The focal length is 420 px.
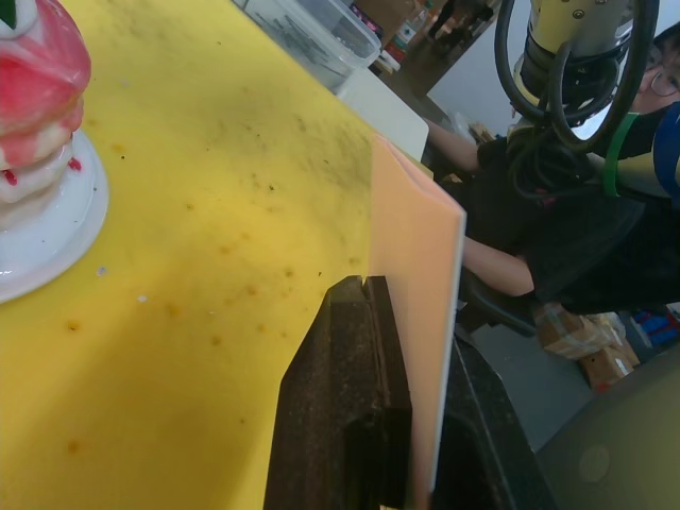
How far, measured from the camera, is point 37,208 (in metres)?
0.137

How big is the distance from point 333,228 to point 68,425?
17.5cm

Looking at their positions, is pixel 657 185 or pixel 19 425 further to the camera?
pixel 657 185

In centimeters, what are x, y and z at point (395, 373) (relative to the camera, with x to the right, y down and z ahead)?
(0.8, 1.8, 6.1)

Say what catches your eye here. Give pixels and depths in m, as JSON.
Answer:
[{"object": "person", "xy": [500, 266], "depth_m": 0.894}]

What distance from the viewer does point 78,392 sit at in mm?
124

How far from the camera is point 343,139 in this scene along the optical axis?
354 mm

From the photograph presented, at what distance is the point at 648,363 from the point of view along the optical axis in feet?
0.678

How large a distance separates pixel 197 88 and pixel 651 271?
922mm

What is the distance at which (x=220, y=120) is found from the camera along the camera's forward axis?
0.258 metres

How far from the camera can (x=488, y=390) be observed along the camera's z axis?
6.4cm

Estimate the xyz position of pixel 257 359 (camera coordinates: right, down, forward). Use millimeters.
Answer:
(-34, 45, 171)

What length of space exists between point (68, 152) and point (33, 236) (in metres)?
0.030

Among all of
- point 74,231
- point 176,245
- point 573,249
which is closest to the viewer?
point 74,231

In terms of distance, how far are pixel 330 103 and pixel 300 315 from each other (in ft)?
0.803

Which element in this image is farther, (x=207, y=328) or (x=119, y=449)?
(x=207, y=328)

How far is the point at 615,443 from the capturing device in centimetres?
18.1

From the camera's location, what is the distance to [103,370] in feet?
0.434
